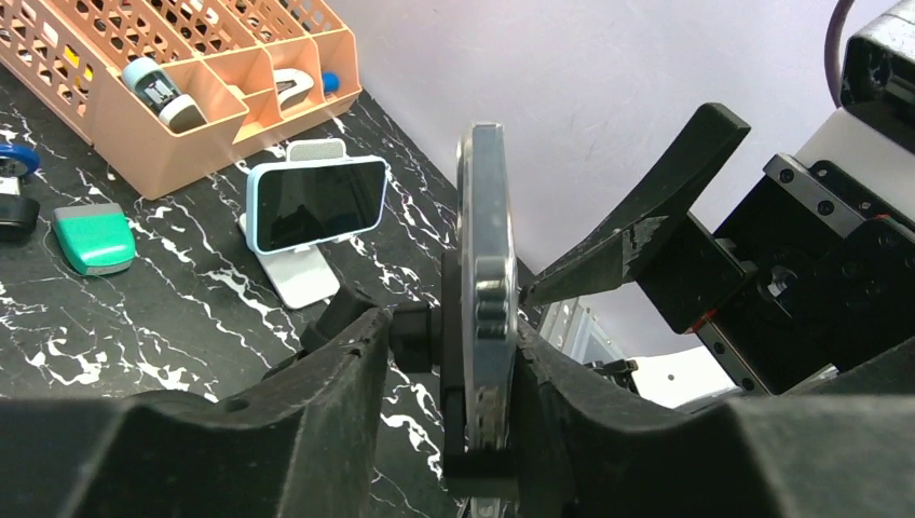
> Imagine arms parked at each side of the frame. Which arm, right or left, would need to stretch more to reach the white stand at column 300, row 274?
Right
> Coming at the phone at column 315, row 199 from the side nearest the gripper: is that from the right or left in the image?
Right
